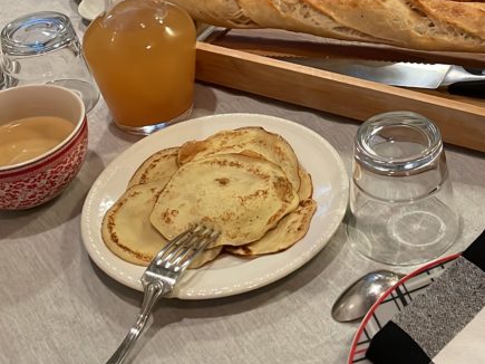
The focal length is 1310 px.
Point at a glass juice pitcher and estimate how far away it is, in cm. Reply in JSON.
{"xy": [138, 37], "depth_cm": 109.5}
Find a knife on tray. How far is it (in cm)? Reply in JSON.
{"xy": [474, 79], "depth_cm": 106.3}
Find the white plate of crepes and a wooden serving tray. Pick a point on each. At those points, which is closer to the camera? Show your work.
White plate of crepes: at (221, 192), depth: about 97.9 cm
Wooden serving tray: at (368, 99), depth: about 108.9 cm
Depths: 97.9 < 108.9
Answer: white plate of crepes
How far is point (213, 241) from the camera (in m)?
0.949
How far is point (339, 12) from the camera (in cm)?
114.6
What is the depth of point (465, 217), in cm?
99.2
